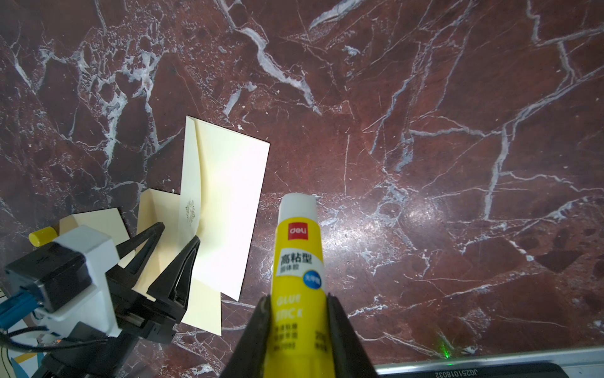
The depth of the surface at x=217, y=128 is 0.253m.
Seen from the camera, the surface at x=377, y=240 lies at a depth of 0.241m.
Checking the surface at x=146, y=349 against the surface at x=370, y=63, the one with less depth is the surface at x=370, y=63.
